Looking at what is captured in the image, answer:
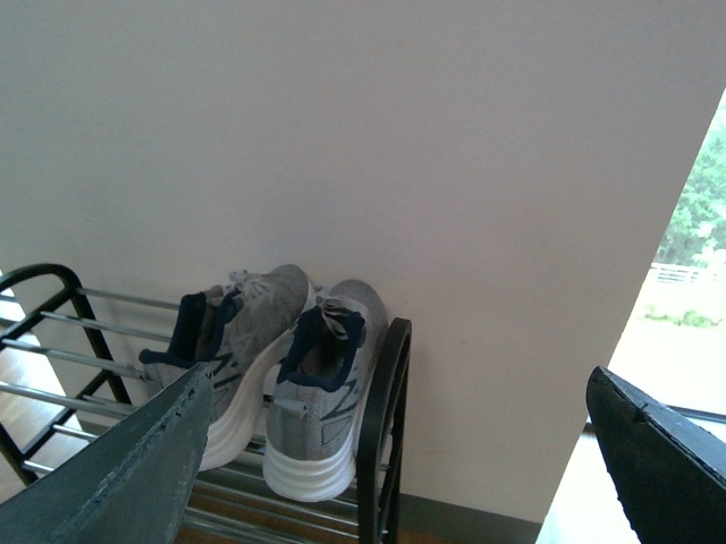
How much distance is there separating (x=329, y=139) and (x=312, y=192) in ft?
0.21

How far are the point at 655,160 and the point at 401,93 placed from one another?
251 millimetres

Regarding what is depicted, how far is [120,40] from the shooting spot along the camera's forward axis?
0.47m

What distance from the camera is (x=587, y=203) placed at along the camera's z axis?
1.507 feet

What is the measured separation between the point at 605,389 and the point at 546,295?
18.03 inches

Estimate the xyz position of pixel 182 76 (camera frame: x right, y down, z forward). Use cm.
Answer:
(-19.3, -21.4, 47.7)

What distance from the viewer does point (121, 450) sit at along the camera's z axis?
70 millimetres

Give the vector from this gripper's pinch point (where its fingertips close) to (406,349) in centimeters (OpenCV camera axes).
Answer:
(4.1, 5.8, 40.1)

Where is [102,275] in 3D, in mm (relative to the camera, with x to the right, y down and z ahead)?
(-379, -2, 654)

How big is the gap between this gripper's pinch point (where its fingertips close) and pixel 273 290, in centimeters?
35.9

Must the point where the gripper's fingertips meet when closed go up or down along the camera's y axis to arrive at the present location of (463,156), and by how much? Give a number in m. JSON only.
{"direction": "up", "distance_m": 0.145}

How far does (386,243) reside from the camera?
52.6cm

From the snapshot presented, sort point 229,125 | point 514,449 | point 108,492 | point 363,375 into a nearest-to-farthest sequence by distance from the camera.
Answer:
point 108,492 → point 363,375 → point 229,125 → point 514,449

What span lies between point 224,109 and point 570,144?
14.08 inches

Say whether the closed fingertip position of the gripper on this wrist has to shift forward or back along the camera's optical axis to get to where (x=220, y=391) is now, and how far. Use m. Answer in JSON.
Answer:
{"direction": "forward", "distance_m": 0.261}

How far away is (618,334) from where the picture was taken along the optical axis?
532 mm

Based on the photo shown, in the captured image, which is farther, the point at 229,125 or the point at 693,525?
the point at 229,125

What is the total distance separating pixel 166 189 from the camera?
55.5 centimetres

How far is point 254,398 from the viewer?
1.283 ft

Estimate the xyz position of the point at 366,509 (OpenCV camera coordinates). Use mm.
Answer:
(4, 228, 440)

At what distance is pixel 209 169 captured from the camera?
0.53 meters

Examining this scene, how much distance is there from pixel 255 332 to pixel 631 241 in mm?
393

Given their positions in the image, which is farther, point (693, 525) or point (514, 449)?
point (514, 449)

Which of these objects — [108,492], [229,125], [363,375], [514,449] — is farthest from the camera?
[514,449]

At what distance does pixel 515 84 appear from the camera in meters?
0.42

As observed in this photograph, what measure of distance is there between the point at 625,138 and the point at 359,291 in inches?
11.94
